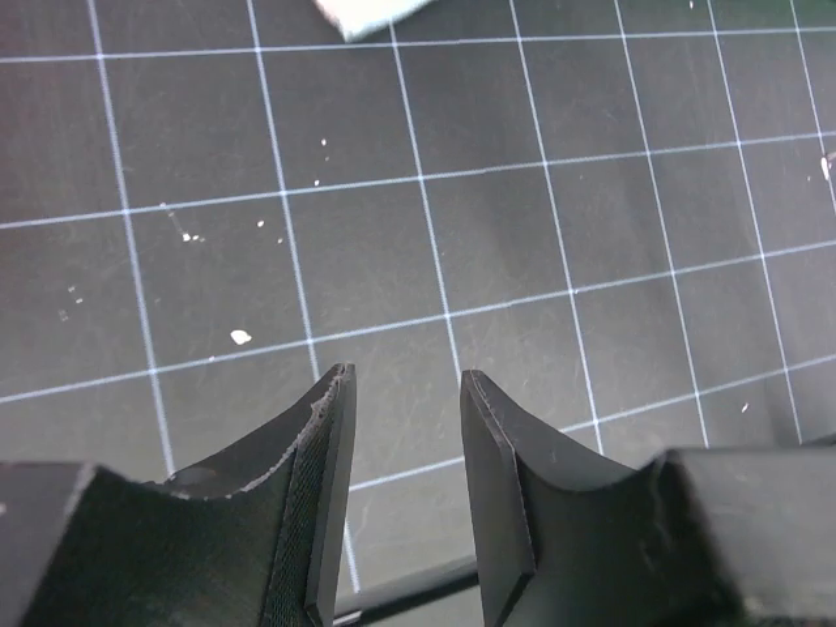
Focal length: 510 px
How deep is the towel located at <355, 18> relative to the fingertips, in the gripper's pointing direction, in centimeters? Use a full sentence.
Looking down the gripper's axis, the fingertips are behind the towel located at <355, 18> by 34.5 centimeters.
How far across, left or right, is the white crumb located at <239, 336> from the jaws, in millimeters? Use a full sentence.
Compared with the fingertips, the white crumb located at <239, 336> sits off to the side by 119 millimeters to the left.
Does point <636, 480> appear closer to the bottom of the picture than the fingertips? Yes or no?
Yes.
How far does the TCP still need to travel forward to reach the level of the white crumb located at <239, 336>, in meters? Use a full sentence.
In the gripper's forward direction, the gap from the tips to the white crumb located at <239, 336> measures 0.135 meters.
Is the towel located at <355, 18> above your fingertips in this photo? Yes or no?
Yes.
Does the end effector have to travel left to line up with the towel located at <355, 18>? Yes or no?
Yes.
